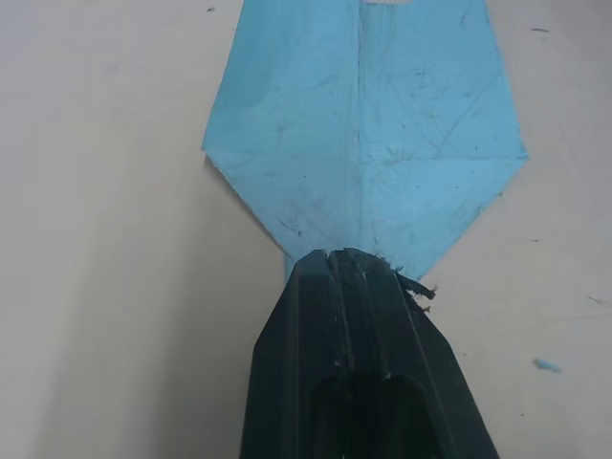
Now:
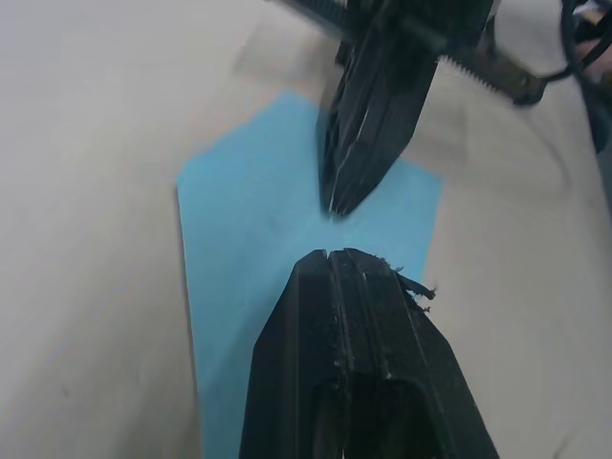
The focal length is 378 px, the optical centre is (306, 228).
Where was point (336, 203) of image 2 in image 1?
moved
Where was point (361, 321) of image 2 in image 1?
on the gripper
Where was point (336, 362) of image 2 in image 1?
on the gripper
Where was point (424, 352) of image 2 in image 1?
on the gripper
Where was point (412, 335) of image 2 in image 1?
on the gripper
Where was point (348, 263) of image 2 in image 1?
on the gripper
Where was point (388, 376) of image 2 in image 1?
on the gripper
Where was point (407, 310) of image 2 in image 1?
on the gripper
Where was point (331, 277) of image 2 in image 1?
on the gripper
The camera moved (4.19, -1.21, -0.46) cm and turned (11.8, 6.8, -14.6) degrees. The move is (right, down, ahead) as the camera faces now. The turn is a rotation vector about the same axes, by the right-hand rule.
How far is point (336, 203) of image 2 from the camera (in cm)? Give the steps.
In image 1: it moved, so can't triangulate
Depth ~ 12.4 cm
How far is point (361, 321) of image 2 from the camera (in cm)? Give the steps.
In image 1: it moves with the camera, so can't triangulate
Depth ~ 6.3 cm
